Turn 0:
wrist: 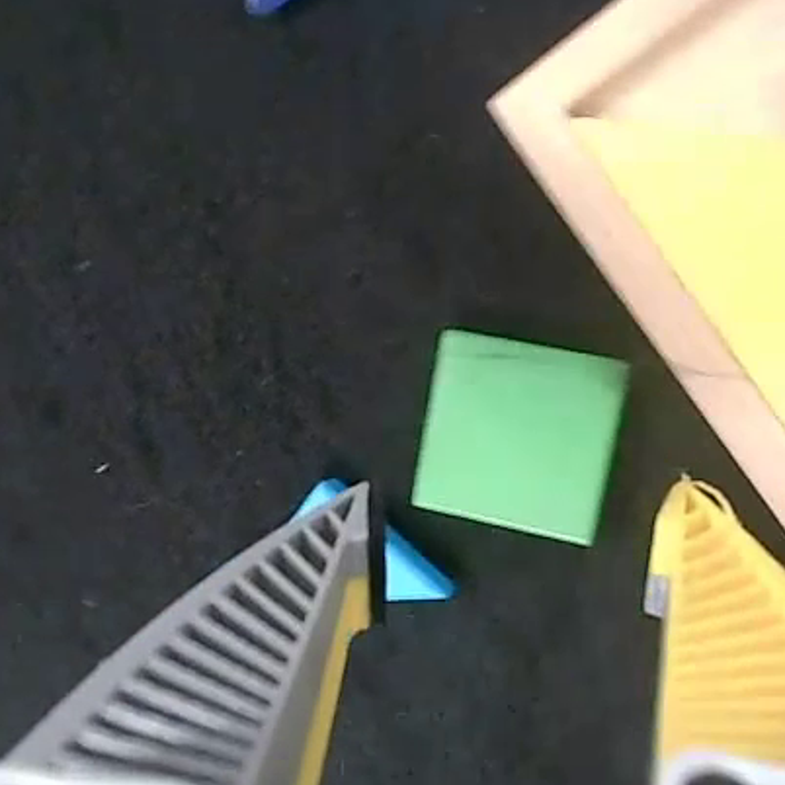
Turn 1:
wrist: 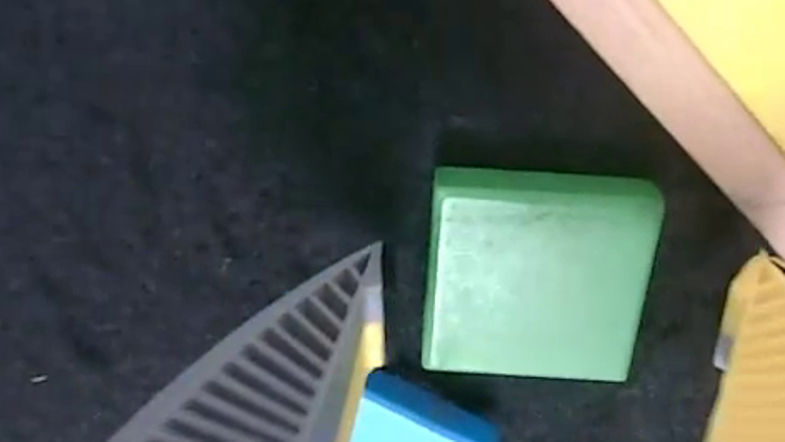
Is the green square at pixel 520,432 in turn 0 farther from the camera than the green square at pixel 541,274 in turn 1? Yes.
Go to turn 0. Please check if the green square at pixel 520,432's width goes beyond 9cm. No.
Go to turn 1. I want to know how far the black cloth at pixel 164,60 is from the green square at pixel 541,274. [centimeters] 6.6cm.
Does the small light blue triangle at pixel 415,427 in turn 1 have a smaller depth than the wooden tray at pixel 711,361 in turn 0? Yes.
